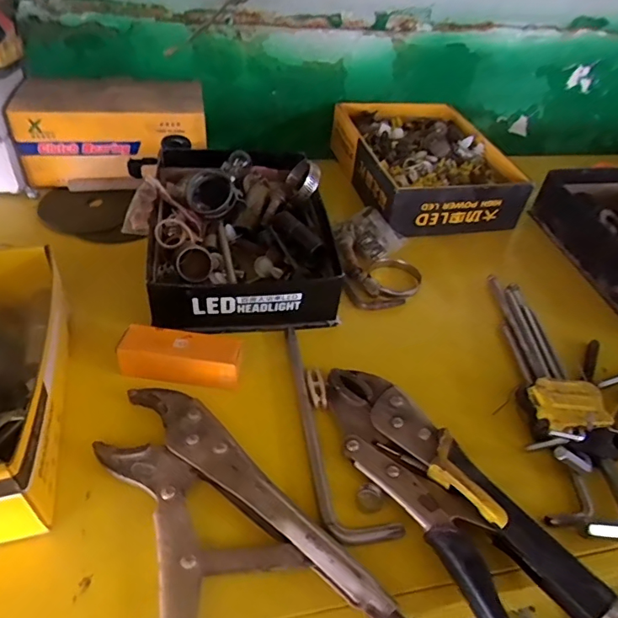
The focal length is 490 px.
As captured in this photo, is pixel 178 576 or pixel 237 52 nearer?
pixel 178 576

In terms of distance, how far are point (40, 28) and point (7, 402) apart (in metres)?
0.400

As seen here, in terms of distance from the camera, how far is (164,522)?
0.871 feet

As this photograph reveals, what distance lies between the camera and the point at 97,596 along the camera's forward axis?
24.9cm

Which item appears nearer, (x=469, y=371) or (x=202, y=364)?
(x=202, y=364)

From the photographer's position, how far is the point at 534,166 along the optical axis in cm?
70.6

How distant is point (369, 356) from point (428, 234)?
18.4 cm

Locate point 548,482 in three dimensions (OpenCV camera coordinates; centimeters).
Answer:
(15.3, 11.1, 31.3)

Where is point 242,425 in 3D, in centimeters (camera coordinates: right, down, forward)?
(-4.6, 7.9, 33.4)

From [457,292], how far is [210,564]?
0.311m

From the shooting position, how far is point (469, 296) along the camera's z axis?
1.485ft

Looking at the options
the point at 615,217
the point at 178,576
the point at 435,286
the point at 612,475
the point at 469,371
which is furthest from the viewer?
the point at 615,217

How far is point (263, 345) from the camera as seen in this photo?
0.389 meters

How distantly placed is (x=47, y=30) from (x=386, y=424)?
1.670 ft

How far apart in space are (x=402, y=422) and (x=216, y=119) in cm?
43.4

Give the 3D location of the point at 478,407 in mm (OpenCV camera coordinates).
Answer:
(123, 71, 357)

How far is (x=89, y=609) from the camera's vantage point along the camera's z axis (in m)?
0.245

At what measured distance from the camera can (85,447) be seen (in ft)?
0.997

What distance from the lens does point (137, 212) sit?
1.330 ft

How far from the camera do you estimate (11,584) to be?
251 mm

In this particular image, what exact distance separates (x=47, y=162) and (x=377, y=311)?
35.9 cm

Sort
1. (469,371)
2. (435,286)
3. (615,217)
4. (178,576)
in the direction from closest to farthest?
(178,576), (469,371), (435,286), (615,217)

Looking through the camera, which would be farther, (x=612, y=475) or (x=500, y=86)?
(x=500, y=86)
